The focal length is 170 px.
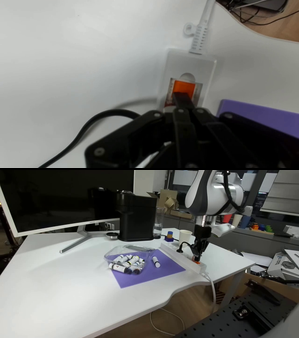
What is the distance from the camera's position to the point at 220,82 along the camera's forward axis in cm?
21.4

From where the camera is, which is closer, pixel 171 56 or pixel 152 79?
pixel 171 56

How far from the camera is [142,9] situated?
0.635ft

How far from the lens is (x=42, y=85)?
22.9cm

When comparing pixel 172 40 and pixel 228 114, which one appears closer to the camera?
pixel 228 114

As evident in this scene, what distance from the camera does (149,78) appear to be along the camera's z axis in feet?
0.712

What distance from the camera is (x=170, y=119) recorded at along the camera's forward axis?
0.126 meters

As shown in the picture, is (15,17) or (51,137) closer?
(15,17)

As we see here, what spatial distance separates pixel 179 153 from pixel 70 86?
0.633 feet

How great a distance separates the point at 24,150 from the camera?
26.3cm

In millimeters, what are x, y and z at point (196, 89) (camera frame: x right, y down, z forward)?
(49, 5, 182)

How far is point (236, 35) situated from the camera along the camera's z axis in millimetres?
195

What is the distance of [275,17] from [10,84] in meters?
1.120

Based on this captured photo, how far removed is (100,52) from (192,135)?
0.523 ft

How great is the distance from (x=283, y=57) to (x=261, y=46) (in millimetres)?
30

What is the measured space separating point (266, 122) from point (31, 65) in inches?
12.42

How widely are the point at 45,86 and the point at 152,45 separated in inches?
6.01

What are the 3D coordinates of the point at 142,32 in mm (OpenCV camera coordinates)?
(-9, -61, 201)

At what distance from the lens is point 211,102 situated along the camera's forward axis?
0.223 meters

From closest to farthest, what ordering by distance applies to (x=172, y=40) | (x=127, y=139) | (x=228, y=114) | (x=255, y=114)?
(x=127, y=139)
(x=228, y=114)
(x=172, y=40)
(x=255, y=114)

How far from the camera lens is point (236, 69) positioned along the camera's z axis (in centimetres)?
20.8

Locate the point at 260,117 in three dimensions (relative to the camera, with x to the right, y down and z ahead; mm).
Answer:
(144, 43, 224)

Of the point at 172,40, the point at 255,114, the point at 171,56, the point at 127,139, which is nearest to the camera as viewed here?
the point at 127,139
